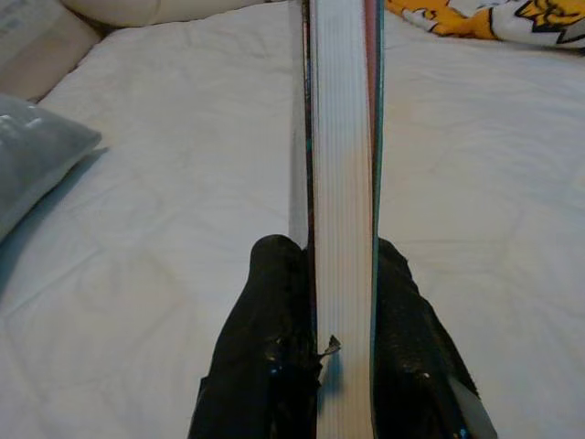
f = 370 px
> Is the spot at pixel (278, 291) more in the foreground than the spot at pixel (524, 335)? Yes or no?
yes
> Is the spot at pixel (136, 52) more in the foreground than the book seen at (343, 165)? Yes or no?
no
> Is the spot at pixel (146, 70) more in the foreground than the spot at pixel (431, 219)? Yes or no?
no
